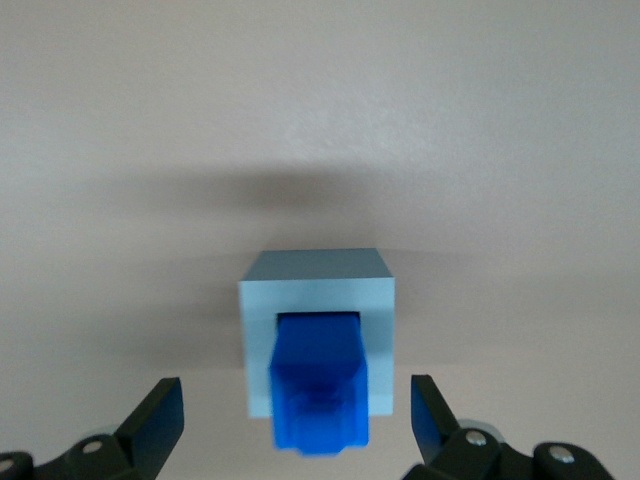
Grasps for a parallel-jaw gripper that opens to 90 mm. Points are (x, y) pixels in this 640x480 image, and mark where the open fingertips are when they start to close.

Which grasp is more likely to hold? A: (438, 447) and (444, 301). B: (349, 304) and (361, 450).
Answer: B

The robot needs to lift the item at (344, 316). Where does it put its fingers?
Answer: [[245, 402], [398, 361]]

